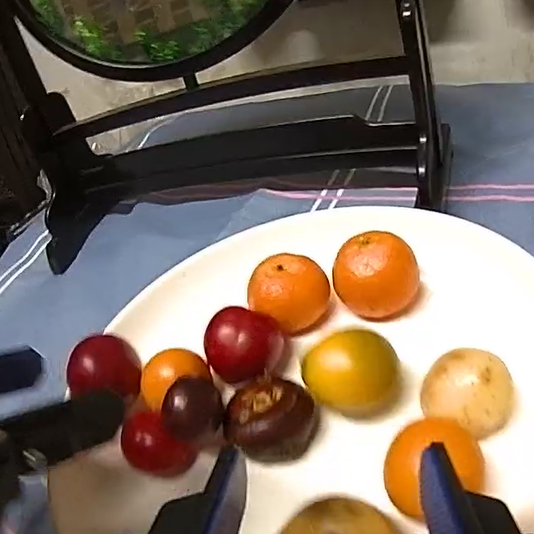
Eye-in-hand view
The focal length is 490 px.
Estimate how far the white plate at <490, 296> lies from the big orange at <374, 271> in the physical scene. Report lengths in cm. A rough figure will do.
6 cm
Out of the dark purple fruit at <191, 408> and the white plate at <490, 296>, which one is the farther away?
the white plate
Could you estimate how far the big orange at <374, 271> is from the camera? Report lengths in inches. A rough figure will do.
10 in
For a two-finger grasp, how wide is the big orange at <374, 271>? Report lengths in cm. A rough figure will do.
4 cm
